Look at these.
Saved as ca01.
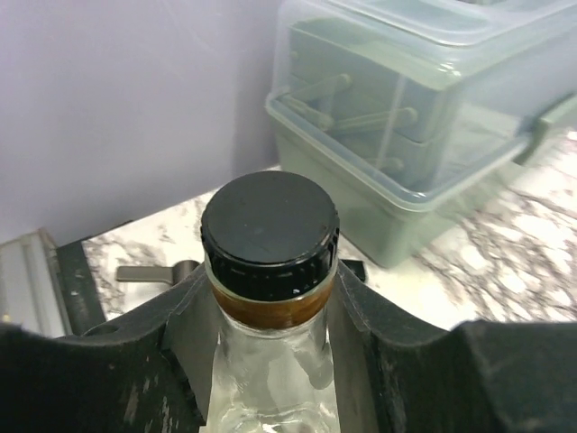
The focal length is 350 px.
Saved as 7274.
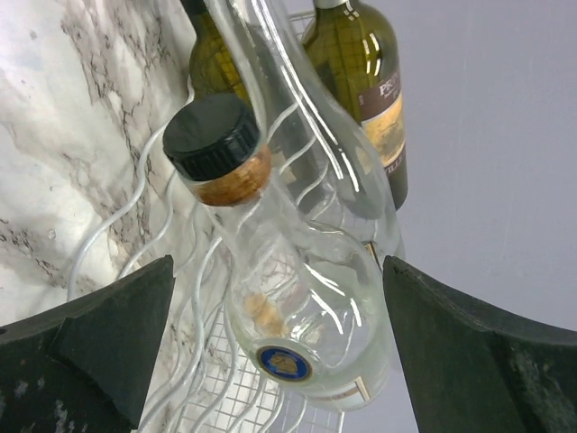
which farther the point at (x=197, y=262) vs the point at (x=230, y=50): point at (x=197, y=262)
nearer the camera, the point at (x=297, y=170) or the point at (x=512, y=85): point at (x=297, y=170)
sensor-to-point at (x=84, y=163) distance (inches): 9.0
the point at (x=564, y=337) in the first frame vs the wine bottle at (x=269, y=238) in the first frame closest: point at (x=564, y=337) in the first frame
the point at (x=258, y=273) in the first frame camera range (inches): 3.5
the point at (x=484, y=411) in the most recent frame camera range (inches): 2.8
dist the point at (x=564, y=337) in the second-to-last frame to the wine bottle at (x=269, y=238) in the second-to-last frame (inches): 2.7
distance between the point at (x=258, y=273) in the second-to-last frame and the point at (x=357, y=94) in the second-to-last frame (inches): 9.0
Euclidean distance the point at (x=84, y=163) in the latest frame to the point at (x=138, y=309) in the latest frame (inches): 6.3
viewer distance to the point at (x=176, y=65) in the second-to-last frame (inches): 14.5
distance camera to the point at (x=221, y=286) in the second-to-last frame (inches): 3.8
